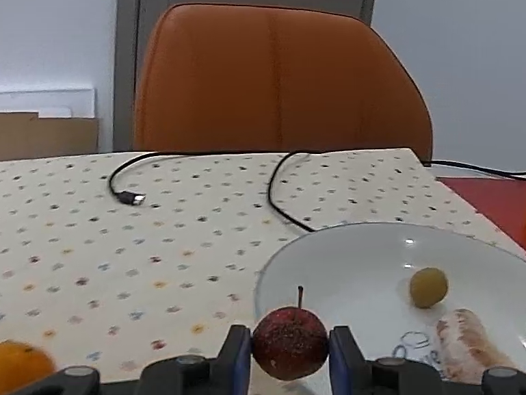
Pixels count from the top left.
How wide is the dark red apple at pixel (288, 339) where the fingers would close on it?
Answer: 2.3 centimetres.
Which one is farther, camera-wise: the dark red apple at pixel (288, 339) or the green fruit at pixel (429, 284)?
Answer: The green fruit.
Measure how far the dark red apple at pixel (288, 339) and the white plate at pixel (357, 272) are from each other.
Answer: 19.5 centimetres.
